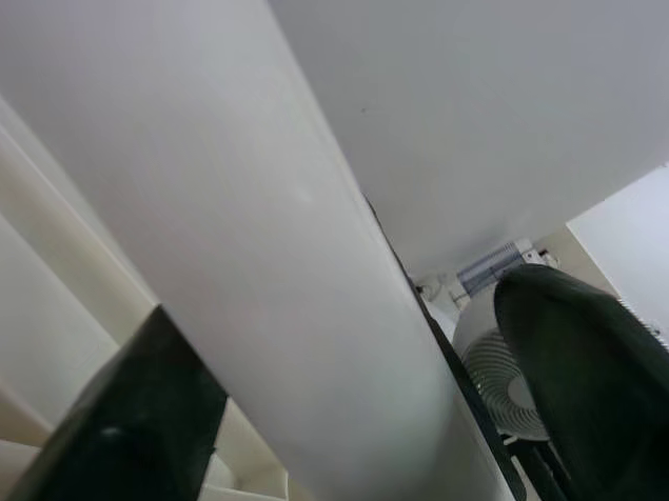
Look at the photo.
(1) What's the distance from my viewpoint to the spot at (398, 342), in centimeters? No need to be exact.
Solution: Maybe 6 cm.
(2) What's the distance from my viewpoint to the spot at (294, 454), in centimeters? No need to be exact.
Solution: Maybe 7 cm.
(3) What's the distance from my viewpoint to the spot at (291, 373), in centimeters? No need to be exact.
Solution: Maybe 6 cm.
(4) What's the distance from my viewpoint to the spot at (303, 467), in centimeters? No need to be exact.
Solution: Maybe 7 cm.
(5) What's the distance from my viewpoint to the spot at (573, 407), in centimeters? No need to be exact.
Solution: Maybe 7 cm.
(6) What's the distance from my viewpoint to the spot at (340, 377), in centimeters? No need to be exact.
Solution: Maybe 6 cm.
